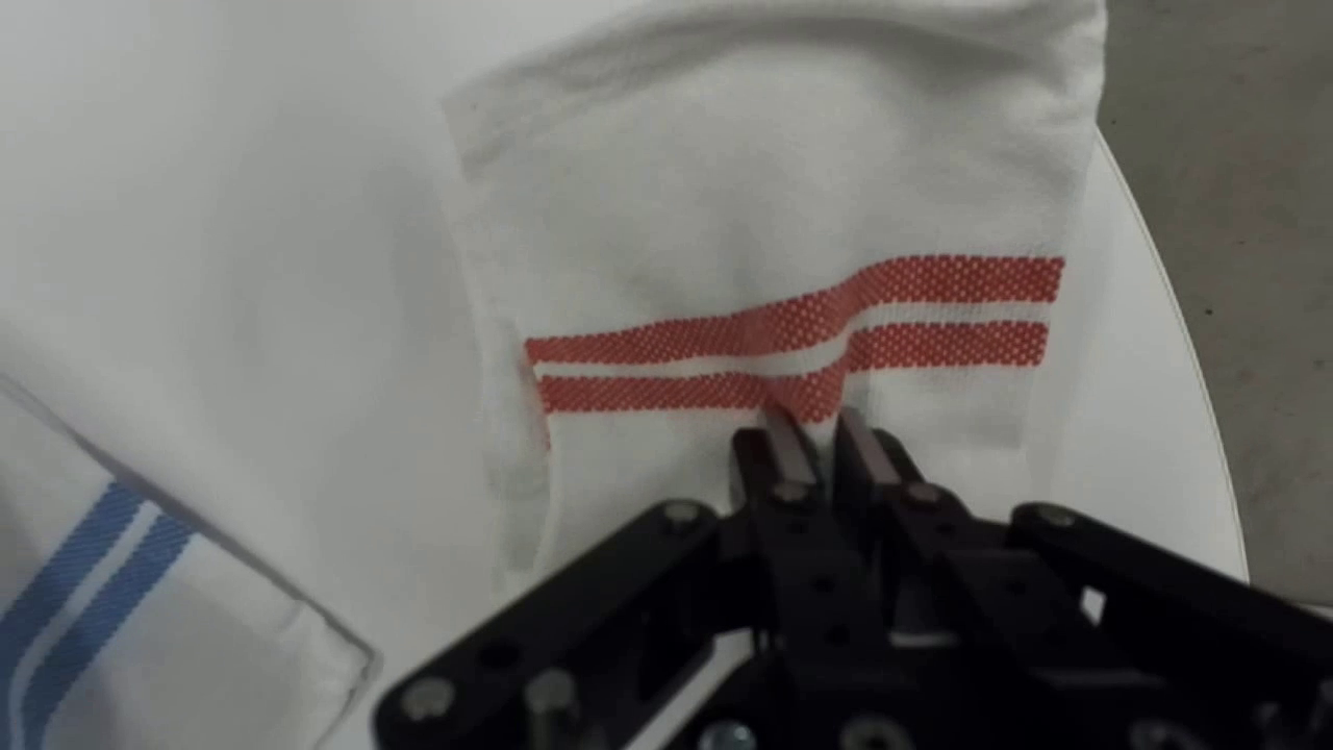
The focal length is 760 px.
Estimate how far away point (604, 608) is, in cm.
10.0
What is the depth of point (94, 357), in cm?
21.0
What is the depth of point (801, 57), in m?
0.170
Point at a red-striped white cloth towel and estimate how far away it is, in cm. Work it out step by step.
Position in the image: (765, 191)
Edges: (472, 302), (1066, 227)
Size in the image = sqrt((1066 - 472)^2 + (302 - 227)^2) = 599 px
Physical size ≈ 14.0 cm
Depth = focal length * physical size / size in the image = 760 * 14.0 / 599 = 17.8 cm
